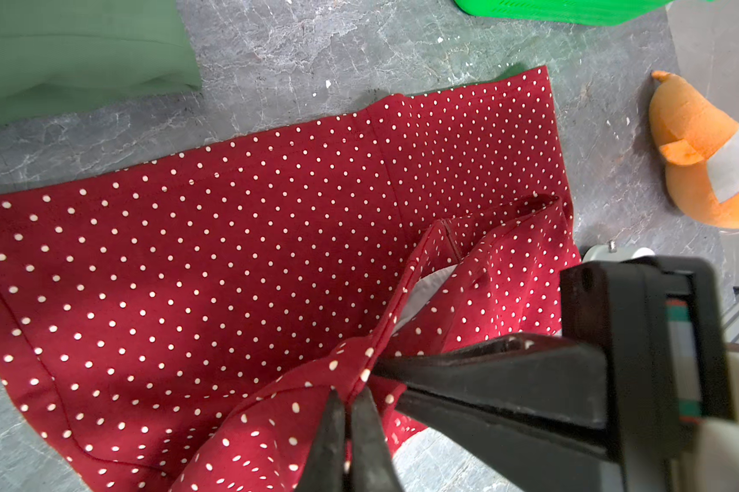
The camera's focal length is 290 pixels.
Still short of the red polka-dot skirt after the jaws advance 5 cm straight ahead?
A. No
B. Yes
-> B.
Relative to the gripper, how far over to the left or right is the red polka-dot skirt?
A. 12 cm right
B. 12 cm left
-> B.
